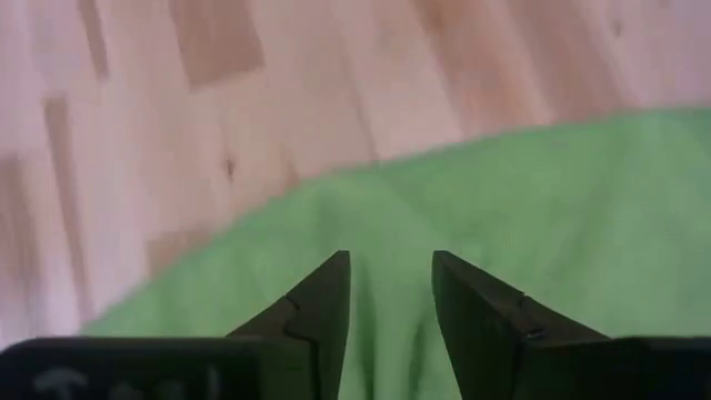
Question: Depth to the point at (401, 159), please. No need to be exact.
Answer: 19 cm or so.

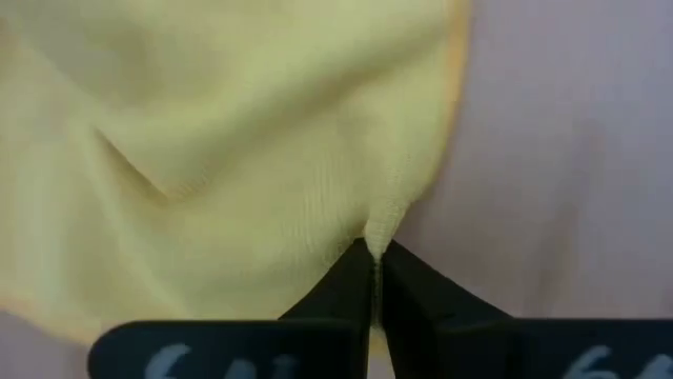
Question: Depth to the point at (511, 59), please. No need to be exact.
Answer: 11 cm or so.

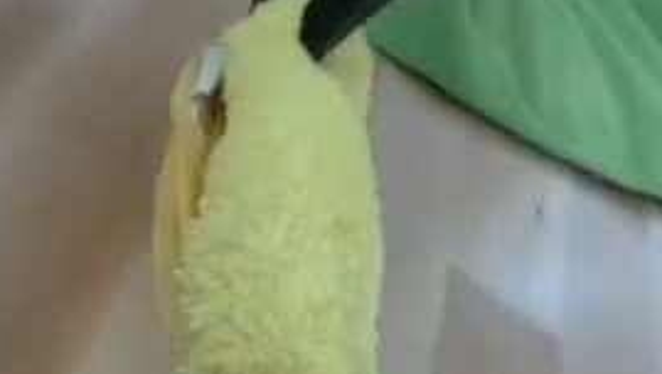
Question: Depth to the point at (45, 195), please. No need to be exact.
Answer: 18 cm or so.

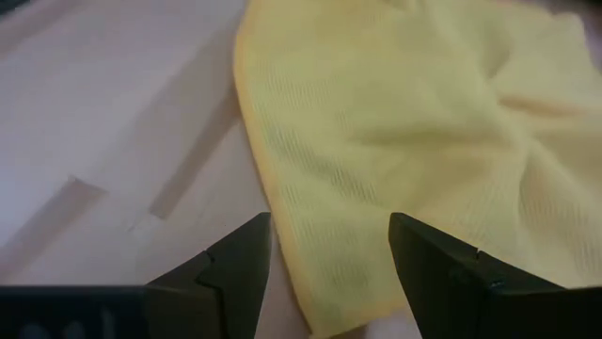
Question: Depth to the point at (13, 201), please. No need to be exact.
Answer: 12 cm or so.

